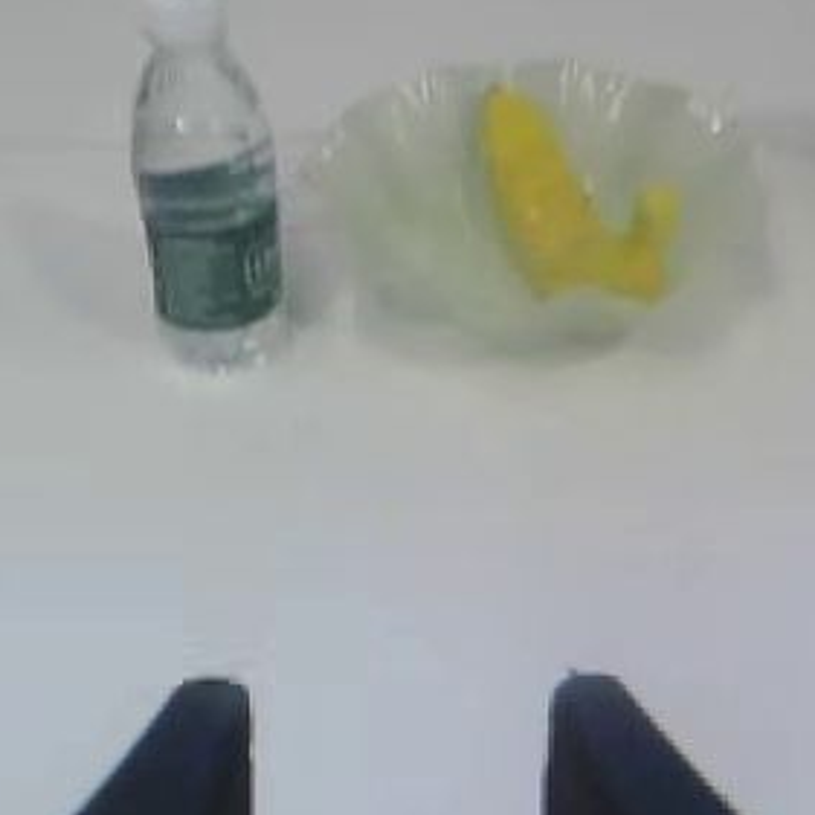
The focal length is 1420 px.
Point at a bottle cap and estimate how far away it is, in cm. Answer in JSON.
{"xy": [184, 15], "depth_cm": 54.2}
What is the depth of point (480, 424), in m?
0.615
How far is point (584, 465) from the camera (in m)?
0.595
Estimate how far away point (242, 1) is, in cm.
92.6
